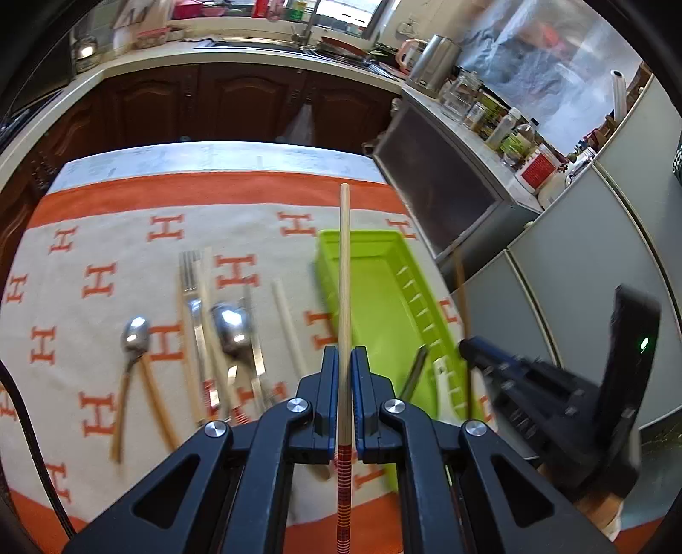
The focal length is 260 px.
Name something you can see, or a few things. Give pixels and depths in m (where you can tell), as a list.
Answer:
- cloth (107, 239)
- pale chopstick (344, 273)
- green tray (384, 290): 0.333 m

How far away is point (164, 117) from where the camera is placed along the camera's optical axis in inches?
23.16

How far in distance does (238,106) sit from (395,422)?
3.174ft

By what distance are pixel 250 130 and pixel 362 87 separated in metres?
0.437

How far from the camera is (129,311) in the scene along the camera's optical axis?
206 millimetres

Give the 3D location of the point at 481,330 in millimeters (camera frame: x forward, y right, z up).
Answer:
(640, 392, -113)

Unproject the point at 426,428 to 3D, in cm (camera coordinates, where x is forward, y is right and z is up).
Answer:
(6.8, 2.6, -4.2)

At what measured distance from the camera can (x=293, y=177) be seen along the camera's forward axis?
38.9 centimetres

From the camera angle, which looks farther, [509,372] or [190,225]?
[190,225]

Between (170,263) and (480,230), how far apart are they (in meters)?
0.676

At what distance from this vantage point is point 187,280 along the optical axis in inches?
9.74

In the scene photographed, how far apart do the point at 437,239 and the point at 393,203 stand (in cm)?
36.3

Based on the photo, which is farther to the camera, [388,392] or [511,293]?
[511,293]

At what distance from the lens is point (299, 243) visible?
0.325m

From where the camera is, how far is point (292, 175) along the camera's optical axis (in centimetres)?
38.9

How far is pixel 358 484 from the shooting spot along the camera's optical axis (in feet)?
0.660

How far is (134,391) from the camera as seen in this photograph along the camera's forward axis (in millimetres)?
173

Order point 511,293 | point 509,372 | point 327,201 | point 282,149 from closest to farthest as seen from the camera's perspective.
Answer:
point 509,372 < point 327,201 < point 282,149 < point 511,293
